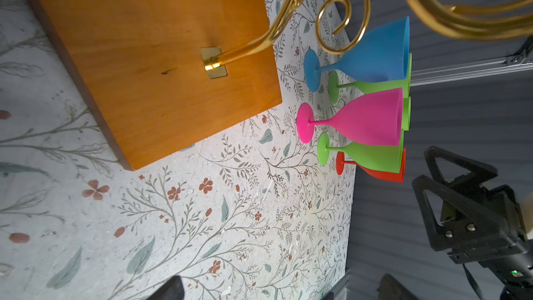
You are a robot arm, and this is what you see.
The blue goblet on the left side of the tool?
Nope
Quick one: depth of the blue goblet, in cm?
The camera is 31.1 centimetres from the blue goblet.
